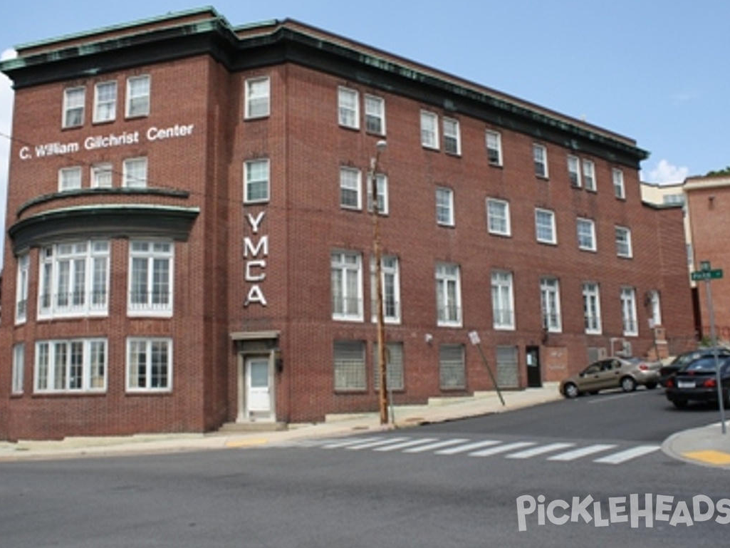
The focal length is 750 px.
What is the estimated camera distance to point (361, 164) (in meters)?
29.2

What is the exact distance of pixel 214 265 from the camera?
25.9 meters

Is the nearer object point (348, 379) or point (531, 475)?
point (531, 475)

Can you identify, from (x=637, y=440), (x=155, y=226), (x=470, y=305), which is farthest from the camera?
(x=470, y=305)

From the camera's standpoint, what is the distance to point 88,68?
91.8 ft

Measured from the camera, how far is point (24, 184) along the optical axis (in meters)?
28.4

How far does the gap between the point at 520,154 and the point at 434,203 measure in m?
6.57

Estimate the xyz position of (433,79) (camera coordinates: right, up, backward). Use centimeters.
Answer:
(285, 812, -3157)

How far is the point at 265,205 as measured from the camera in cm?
2684

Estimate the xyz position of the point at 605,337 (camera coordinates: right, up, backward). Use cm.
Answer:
(1158, -305, -3667)

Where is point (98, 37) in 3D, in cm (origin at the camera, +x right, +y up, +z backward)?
(-1004, 891, -2812)

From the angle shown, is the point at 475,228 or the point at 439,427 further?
the point at 475,228

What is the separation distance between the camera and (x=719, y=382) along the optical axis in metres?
16.7

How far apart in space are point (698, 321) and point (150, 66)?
36266mm

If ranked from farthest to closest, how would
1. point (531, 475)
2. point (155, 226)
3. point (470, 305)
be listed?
point (470, 305), point (155, 226), point (531, 475)

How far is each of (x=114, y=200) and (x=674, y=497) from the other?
2019 centimetres

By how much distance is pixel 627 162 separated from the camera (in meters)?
41.0

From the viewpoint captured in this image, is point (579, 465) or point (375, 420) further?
point (375, 420)

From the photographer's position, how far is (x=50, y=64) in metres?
28.4

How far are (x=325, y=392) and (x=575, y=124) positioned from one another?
2022 cm

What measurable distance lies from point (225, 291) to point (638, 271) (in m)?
23.4

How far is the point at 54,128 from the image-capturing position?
28.2 meters

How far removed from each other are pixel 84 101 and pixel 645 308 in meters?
28.7
